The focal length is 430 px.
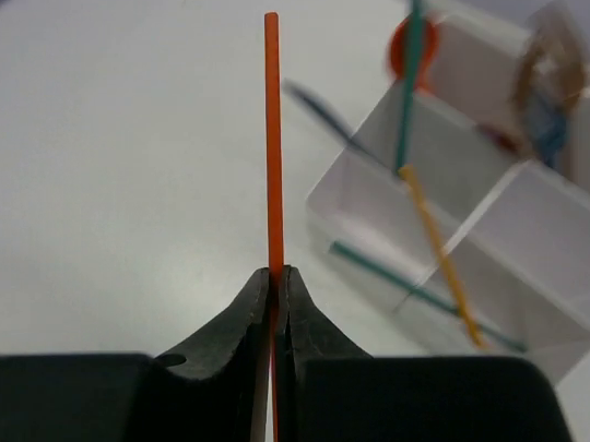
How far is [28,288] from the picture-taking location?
36.5 centimetres

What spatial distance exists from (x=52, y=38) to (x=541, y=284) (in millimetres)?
543

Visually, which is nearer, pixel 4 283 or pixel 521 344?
pixel 521 344

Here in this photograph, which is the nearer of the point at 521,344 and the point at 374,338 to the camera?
the point at 521,344

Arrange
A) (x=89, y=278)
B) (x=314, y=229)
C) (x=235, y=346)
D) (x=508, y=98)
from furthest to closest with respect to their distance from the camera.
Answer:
(x=89, y=278) → (x=314, y=229) → (x=508, y=98) → (x=235, y=346)

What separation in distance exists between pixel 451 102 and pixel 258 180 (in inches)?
7.20

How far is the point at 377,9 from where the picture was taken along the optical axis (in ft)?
1.600

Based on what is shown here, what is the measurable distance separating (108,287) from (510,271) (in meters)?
0.306

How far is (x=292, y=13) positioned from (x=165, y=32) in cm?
14.5

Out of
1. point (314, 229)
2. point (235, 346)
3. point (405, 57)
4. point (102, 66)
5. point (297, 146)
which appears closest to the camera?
point (235, 346)

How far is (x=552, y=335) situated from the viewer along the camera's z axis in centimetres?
25.6

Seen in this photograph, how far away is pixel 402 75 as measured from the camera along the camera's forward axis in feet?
0.907

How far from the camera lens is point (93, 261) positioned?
0.374 meters

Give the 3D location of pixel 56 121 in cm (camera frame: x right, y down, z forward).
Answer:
(-24.6, -10.2, 44.0)

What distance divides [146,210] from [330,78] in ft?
0.747

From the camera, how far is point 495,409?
31 millimetres

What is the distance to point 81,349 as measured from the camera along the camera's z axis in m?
0.340

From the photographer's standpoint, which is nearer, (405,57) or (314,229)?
(405,57)

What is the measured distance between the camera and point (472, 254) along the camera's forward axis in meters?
0.268

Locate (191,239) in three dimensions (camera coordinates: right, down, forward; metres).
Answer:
(-0.091, 0.016, 0.379)

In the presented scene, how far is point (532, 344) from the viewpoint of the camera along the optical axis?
0.265 meters

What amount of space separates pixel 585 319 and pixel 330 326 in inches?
8.80

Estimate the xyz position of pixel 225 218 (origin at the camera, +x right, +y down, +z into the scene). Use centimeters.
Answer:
(-6.2, -0.2, 38.6)
